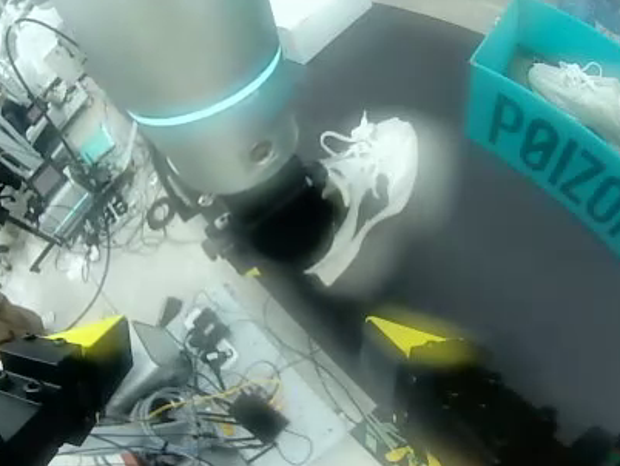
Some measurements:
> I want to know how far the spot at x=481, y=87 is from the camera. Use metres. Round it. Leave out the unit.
0.38
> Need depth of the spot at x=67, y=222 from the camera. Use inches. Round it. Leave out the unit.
66
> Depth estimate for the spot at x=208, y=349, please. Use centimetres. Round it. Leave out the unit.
112
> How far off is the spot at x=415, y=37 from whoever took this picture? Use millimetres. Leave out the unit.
616
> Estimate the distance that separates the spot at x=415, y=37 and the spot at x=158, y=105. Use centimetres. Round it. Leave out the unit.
70
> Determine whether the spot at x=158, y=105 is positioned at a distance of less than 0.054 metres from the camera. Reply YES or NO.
NO
